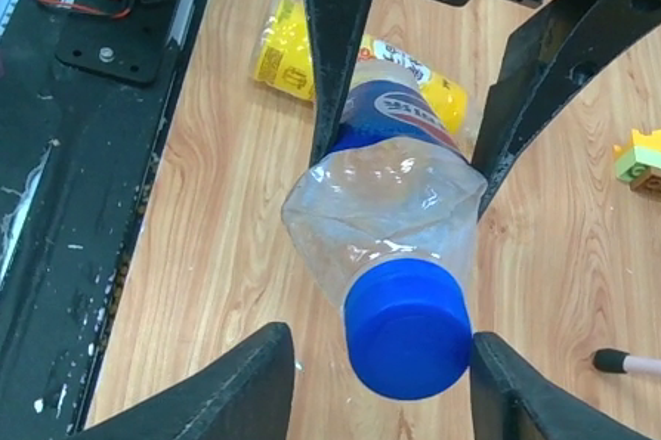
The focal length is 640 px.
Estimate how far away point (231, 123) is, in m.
0.495
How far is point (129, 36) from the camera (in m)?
0.486
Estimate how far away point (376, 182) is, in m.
0.199
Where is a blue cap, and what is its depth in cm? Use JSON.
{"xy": [404, 313], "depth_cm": 13.9}
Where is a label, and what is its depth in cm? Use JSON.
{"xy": [386, 114], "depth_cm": 23.1}
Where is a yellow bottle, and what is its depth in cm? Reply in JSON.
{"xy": [283, 55], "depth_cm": 47.4}
